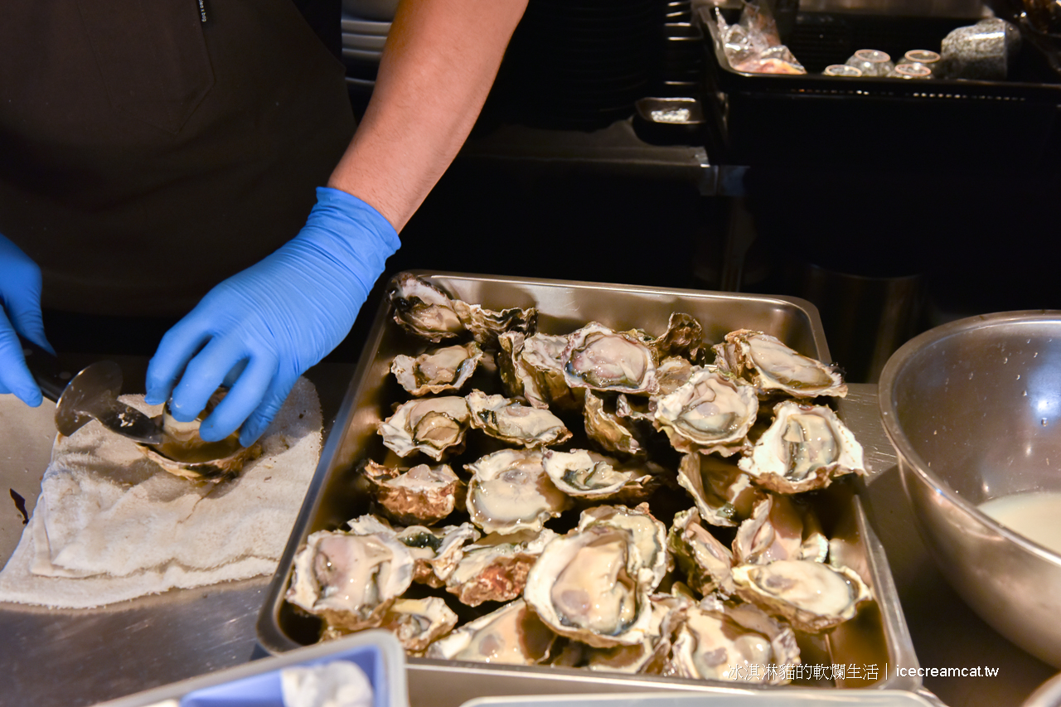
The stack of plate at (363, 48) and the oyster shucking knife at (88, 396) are 637 mm apart.
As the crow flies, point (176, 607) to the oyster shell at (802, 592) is 353 mm.
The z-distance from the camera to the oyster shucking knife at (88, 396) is 568 mm.
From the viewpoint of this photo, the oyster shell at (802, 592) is 465 mm away.
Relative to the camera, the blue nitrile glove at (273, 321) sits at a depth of 584 mm.
